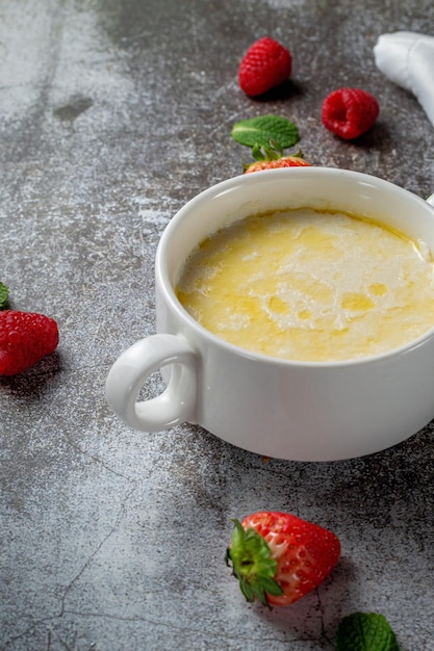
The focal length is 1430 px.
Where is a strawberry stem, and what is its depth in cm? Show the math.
Location: (252, 565)
Opposite edges: (234, 519), (269, 607)
Size in pixels = √((269 − 234)² + (607 − 519)²) = 95 px
True size ≈ 3.1 cm
Depth = focal length × true size ÷ size in pixels = 1430 × 3.1 ÷ 95 = 46.7 cm
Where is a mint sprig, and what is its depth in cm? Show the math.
Location: (265, 131)
Opposite edges: (232, 131), (298, 131)
Size in pixels = 298 − 232 = 66 px
True size ≈ 3.2 cm
Depth = focal length × true size ÷ size in pixels = 1430 × 3.2 ÷ 66 = 69.3 cm
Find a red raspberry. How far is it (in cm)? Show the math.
Location: (263, 67)
Opposite edges: (245, 92), (281, 45)
Size in pixels = √((281 − 245)² + (92 − 45)²) = 59 px
True size ≈ 3.0 cm
Depth = focal length × true size ÷ size in pixels = 1430 × 3.0 ÷ 59 = 72.7 cm
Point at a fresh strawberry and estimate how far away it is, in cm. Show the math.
Location: (280, 556)
Opposite edges: (226, 557), (339, 554)
Size in pixels = √((339 − 226)² + (557 − 554)²) = 113 px
True size ≈ 3.8 cm
Depth = focal length × true size ÷ size in pixels = 1430 × 3.8 ÷ 113 = 48.1 cm
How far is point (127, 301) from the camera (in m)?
0.604
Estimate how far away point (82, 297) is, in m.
0.606
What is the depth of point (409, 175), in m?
0.669
